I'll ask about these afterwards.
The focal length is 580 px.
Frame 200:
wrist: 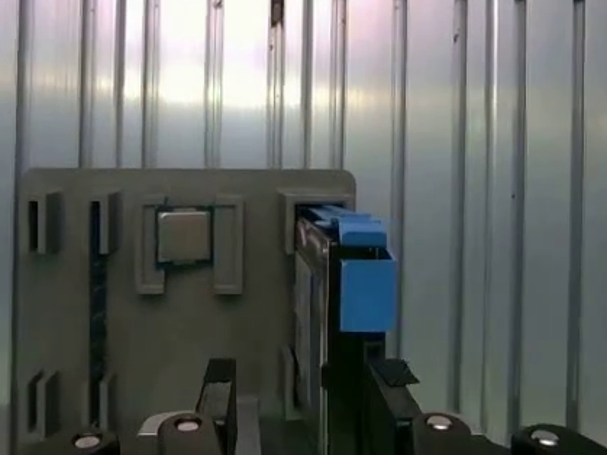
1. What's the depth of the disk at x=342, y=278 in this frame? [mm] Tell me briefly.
Looks like 208 millimetres.
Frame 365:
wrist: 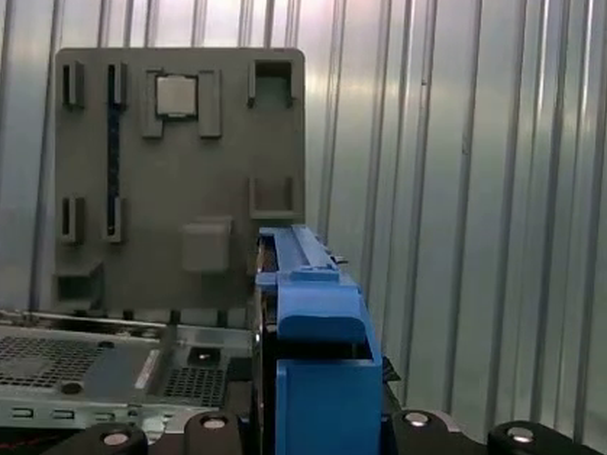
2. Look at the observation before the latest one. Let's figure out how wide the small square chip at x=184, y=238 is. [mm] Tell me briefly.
Probably around 30 millimetres.
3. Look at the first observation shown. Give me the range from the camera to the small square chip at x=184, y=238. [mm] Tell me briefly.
348 millimetres, roughly.
